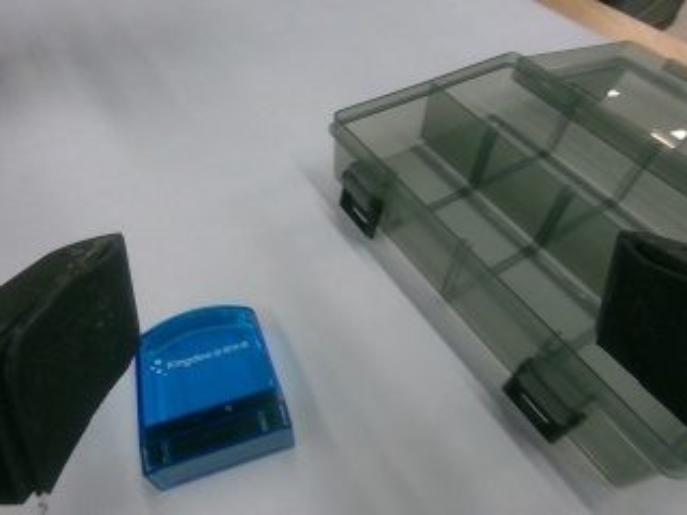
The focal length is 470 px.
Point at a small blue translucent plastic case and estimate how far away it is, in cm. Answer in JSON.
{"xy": [211, 402], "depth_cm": 16.3}
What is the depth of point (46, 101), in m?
0.304
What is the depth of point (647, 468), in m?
0.149
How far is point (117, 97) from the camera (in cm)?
30.9
